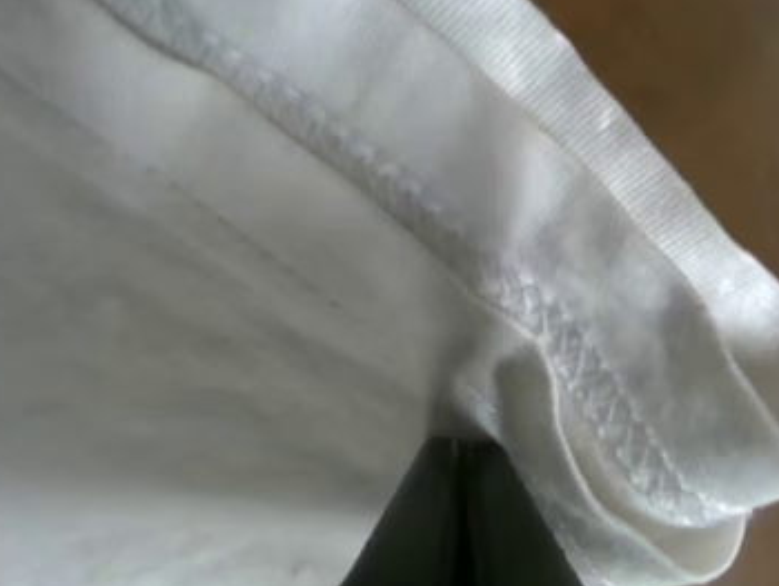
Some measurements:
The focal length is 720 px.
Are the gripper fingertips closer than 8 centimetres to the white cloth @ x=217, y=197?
yes

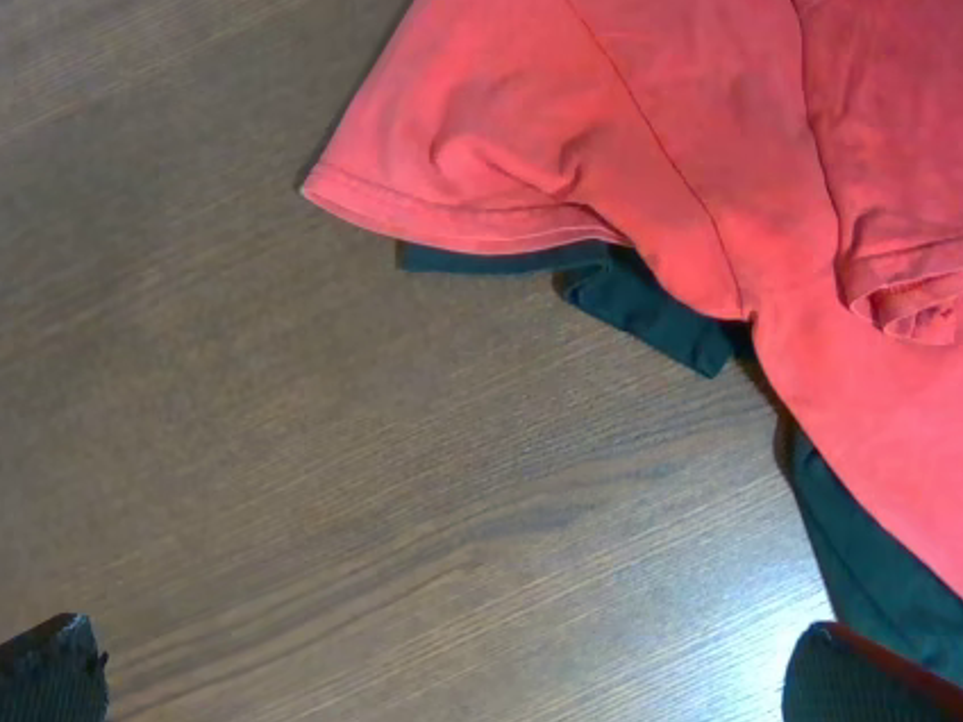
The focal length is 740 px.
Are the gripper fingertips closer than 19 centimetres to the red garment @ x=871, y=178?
no

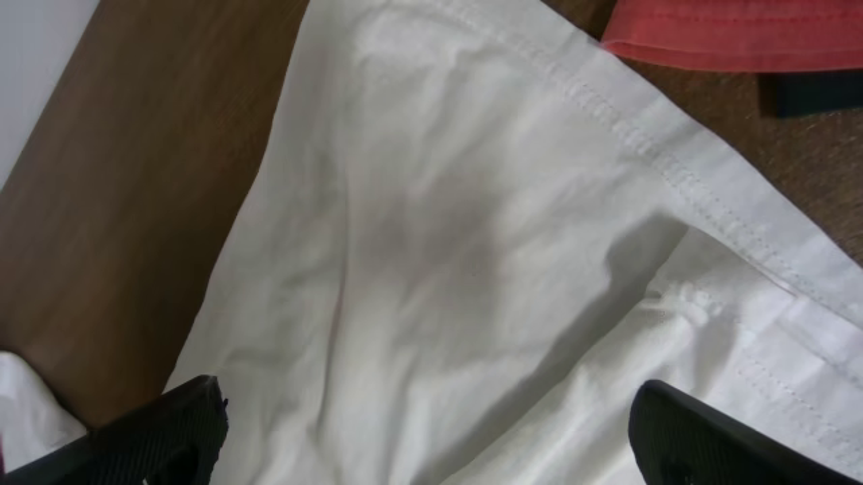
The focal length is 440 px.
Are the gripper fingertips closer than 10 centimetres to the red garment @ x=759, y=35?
no

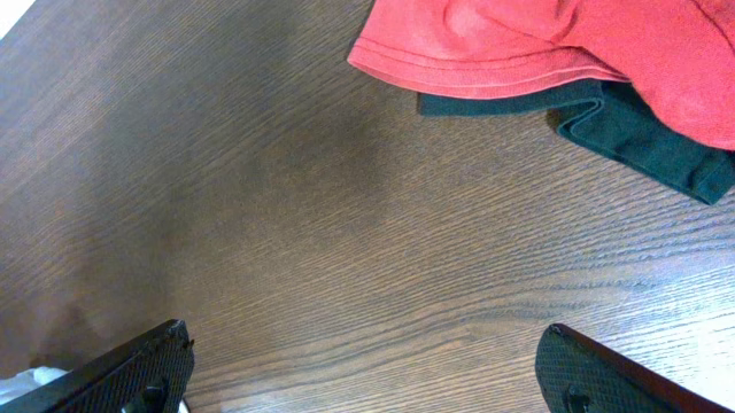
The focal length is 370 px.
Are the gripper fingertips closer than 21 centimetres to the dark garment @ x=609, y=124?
yes

